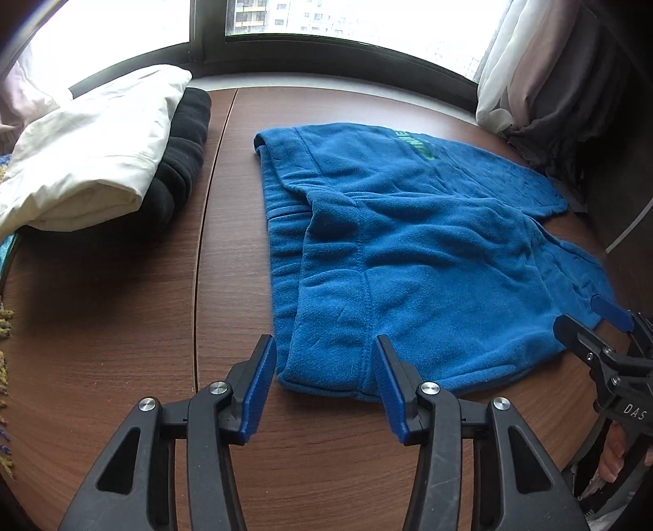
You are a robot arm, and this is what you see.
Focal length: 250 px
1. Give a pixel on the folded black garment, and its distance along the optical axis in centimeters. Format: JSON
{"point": [183, 163], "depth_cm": 15}
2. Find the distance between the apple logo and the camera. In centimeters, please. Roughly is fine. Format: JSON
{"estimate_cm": null}
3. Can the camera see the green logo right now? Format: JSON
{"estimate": true}
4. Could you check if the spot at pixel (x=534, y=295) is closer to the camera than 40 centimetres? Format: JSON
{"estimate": true}
